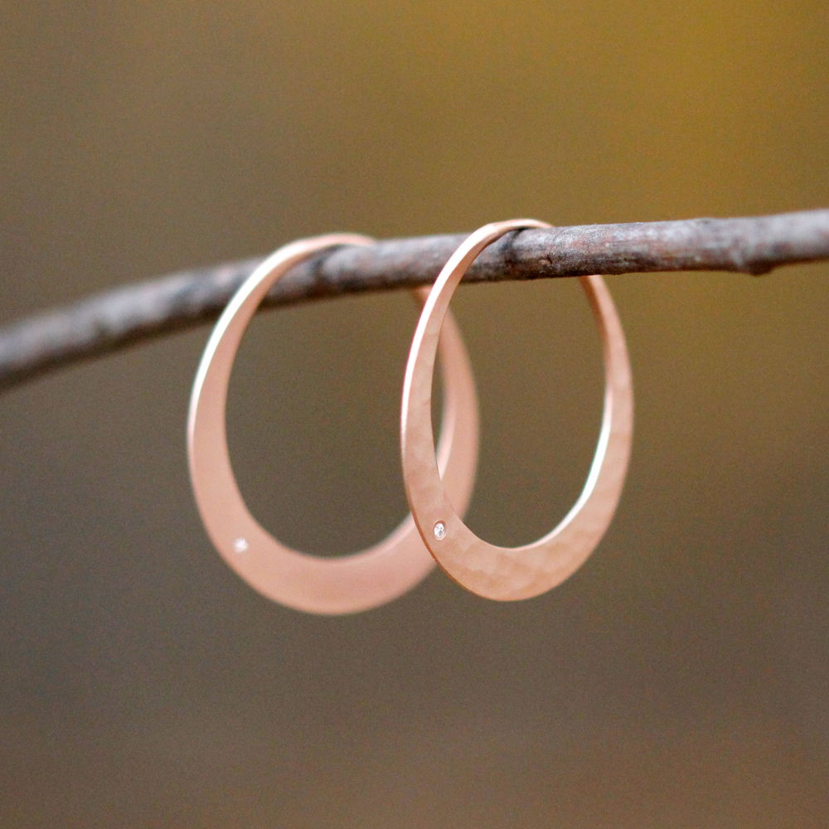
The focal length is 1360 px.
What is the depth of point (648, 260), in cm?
10.5
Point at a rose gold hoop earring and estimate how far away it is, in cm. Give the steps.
Position in the image: (430, 491)
Edges: (503, 222), (516, 597)
Apparent span = √((516 − 503)² + (597 − 222)²) = 375 px
True span ≈ 3.1 cm
Depth = focal length × true span / apparent span = 1360 × 3.1 / 375 = 11.2 cm
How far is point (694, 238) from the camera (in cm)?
10.2
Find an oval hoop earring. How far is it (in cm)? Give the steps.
Position in the image: (247, 532)
Edges: (260, 267), (353, 612)
Apparent span = √((353 − 260)² + (612 − 267)²) = 357 px
True span ≈ 3.5 cm
Depth = focal length × true span / apparent span = 1360 × 3.5 / 357 = 13.3 cm
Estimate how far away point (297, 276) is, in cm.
13.5
